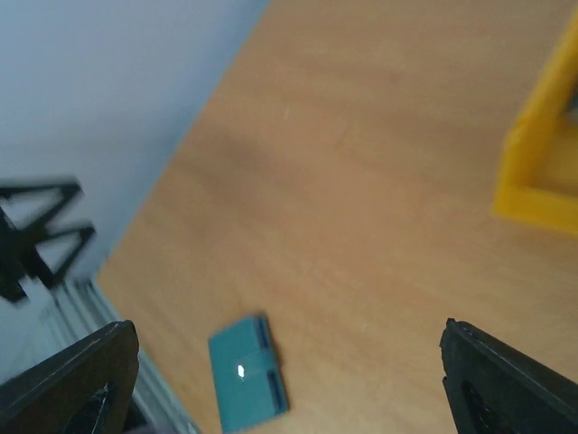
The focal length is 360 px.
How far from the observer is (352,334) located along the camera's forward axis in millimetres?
345

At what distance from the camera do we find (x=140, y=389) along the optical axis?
0.468 m

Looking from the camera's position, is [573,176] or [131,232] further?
[131,232]

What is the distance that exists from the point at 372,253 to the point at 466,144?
145mm

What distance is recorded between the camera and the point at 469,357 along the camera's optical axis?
0.258 feet

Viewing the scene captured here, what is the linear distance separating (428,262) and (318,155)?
0.193 meters

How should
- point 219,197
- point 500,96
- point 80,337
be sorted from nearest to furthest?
point 500,96, point 219,197, point 80,337

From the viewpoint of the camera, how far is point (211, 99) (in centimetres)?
63.4

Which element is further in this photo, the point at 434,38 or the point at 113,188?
the point at 113,188

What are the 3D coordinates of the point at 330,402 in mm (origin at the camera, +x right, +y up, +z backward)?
(42, -177, -333)

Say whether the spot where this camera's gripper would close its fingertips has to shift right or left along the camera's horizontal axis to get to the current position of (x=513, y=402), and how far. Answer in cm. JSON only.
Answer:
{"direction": "right", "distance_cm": 4.1}

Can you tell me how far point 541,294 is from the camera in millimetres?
278

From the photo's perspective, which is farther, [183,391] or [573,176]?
[183,391]

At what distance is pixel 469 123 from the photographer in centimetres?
36.1

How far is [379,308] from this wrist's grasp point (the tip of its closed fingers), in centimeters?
26.8

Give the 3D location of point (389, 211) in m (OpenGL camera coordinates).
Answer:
(0.108, 0.003, -0.373)

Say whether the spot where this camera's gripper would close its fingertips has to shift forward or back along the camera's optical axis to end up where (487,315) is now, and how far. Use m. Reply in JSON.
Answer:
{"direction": "forward", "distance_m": 0.197}

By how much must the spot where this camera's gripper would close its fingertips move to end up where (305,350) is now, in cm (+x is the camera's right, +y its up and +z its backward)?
(1.9, -10.6, -27.0)

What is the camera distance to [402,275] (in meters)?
0.341

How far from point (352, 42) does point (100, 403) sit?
0.520 m

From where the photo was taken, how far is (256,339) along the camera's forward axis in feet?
1.240

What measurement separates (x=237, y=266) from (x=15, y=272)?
231 mm

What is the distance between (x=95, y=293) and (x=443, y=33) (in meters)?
0.657

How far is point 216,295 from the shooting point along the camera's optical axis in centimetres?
45.8

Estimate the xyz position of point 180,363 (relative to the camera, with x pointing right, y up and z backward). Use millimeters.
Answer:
(-135, -188, -448)

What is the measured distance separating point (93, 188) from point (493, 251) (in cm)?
61.6

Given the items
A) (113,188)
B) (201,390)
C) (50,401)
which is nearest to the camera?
(50,401)
